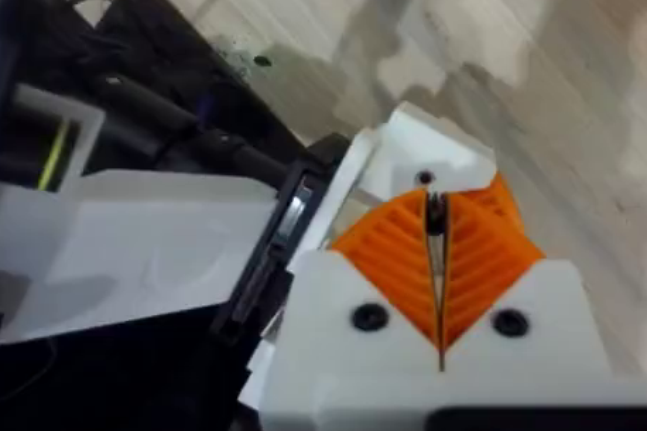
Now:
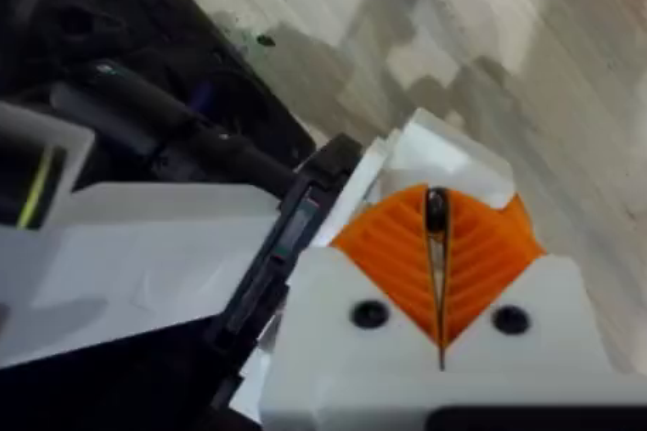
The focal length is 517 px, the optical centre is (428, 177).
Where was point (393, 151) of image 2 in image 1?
[380, 142]
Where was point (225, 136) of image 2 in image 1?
[224, 138]
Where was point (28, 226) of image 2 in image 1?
[47, 189]
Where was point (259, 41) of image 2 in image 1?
[256, 62]
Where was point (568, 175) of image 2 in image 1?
[557, 172]
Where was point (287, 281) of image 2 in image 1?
[288, 268]
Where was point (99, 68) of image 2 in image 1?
[108, 80]
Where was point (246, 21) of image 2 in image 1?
[243, 44]
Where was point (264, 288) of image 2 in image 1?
[267, 278]
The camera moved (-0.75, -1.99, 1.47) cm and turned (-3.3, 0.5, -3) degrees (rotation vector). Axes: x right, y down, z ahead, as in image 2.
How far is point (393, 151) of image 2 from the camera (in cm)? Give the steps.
Match in image 1: (380, 142)
Lens distortion: small
Without the rotation = (380, 142) rotated by (3.3, -0.5, 3) degrees = (378, 109)
Parallax in y = 109 - 151 = -42 px
Pixels from centre = 109 - 177 = -68 px
Depth = (focal length · move down - pixels from centre · move ahead) / parallax = (517 · (-1.99) - (-68) · 1.47) / (-42) = (-1028.83 - (-99.96)) / (-42) = -928.87 / (-42) = 22.1 cm
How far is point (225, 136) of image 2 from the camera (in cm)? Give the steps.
Match in image 1: (224, 138)
Lens distortion: small
Without the rotation = (224, 138) rotated by (3.3, -0.5, 3) degrees = (221, 97)
Parallax in y = 97 - 136 = -39 px
Pixels from centre = 97 - 177 = -80 px
Depth = (focal length · move down - pixels from centre · move ahead) / parallax = (517 · (-1.99) - (-80) · 1.47) / (-39) = (-1028.83 - (-117.6)) / (-39) = -911.23 / (-39) = 23.4 cm
